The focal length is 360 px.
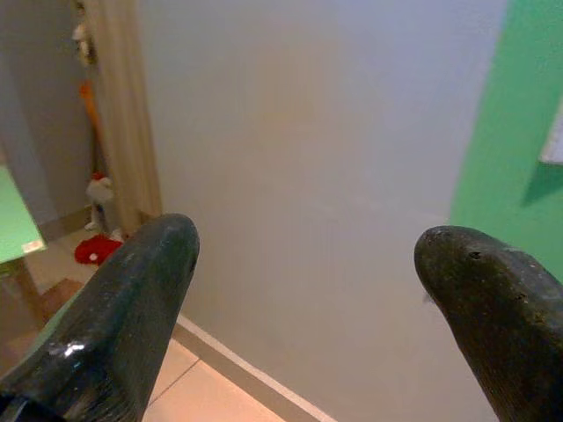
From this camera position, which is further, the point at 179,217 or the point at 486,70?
the point at 486,70

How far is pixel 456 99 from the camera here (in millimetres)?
404

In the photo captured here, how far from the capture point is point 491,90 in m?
0.380

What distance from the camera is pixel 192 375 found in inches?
37.29

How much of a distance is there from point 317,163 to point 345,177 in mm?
50

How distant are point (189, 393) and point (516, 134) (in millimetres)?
908

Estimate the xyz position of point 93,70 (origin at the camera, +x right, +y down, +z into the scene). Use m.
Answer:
(-0.551, -0.397, 1.042)

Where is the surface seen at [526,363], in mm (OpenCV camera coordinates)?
(43, 28, 63)

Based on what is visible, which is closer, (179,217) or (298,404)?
(179,217)

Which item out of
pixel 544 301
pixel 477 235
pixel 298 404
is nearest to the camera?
pixel 544 301

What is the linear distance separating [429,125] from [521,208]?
139 mm

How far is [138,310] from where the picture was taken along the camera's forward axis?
0.065 m

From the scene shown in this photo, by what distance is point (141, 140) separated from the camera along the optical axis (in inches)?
40.91

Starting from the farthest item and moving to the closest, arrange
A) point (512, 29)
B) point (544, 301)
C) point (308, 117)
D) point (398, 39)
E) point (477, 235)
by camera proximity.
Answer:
point (308, 117) > point (398, 39) > point (512, 29) > point (477, 235) > point (544, 301)

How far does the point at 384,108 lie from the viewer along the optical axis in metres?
0.457

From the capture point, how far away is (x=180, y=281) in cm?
8.7

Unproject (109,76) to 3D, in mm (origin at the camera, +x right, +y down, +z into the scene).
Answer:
(-489, -367, 1010)

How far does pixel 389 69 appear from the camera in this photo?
1.429ft

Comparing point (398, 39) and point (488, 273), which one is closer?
point (488, 273)

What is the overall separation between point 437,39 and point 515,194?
0.195 metres

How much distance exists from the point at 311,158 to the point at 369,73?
15.2 cm

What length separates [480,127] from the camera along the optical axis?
1.308ft
